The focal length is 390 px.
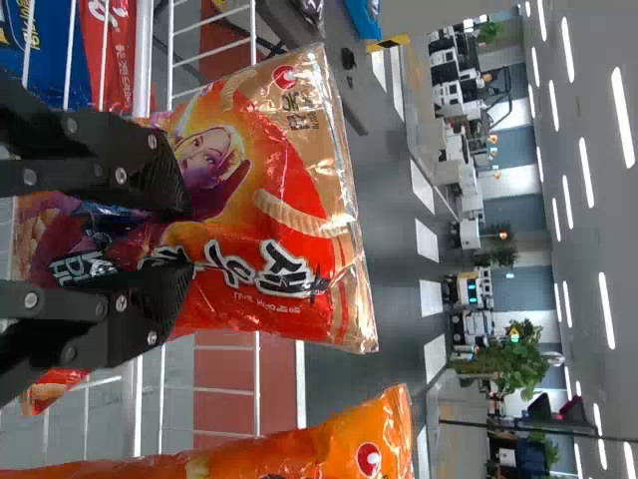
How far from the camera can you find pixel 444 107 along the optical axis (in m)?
7.947

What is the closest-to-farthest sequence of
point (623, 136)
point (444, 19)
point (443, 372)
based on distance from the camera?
point (444, 19)
point (623, 136)
point (443, 372)

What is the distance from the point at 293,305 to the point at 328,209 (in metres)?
0.044

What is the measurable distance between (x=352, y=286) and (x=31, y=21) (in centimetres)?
28.7

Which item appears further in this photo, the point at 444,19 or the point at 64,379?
the point at 444,19

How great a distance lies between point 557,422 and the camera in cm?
453.2

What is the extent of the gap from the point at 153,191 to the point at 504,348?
815.4 cm

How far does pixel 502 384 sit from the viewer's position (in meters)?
6.769

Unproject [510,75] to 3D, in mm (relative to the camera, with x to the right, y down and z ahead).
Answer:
(3953, -3422, 8221)

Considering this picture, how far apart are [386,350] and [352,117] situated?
326.1 centimetres

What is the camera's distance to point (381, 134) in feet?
15.932

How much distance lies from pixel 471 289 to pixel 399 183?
11.227 feet

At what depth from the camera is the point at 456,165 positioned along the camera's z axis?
24.133ft

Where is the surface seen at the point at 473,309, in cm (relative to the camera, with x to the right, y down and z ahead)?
(291.3, 141.9, 763.6)

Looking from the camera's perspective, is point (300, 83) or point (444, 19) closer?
point (300, 83)

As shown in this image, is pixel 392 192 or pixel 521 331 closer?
pixel 392 192

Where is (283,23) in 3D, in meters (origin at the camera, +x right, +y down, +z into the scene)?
(-0.096, -0.518, 0.944)

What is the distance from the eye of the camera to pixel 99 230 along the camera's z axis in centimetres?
18.0

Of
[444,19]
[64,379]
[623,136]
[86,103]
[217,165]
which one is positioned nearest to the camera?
[217,165]

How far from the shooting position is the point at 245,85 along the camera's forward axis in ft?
0.618

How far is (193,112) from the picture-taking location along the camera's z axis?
19.3cm

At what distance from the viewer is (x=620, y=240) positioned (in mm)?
4984

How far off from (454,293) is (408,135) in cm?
340.6
